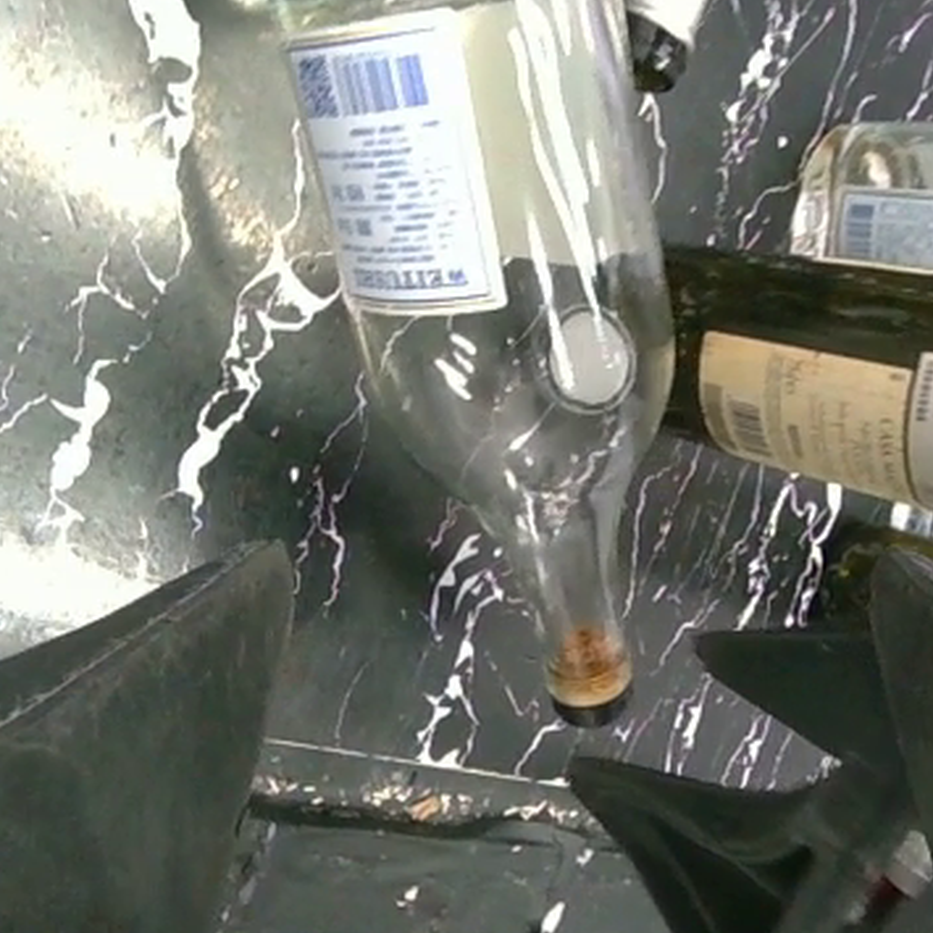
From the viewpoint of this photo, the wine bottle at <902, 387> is 30.0 cm away.
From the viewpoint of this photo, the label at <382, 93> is 20.1 cm away.
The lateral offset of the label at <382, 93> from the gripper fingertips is 4.0 cm to the left.
